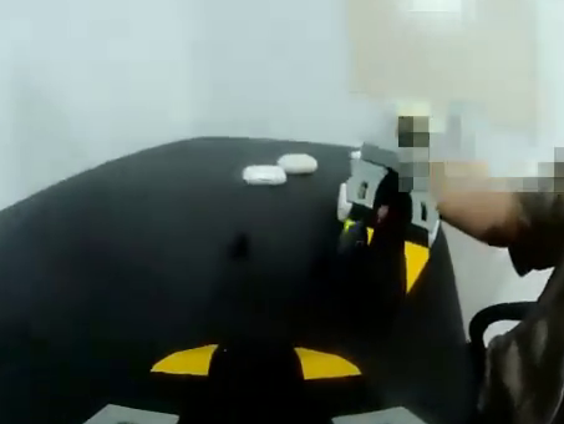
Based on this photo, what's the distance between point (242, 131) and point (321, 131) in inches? 10.1
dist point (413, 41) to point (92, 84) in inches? 31.9
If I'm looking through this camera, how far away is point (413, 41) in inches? 20.5
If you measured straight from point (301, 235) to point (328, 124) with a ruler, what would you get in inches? 21.7
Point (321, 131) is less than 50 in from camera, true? Yes
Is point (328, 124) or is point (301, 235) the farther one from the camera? point (328, 124)
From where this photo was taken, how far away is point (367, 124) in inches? 26.3
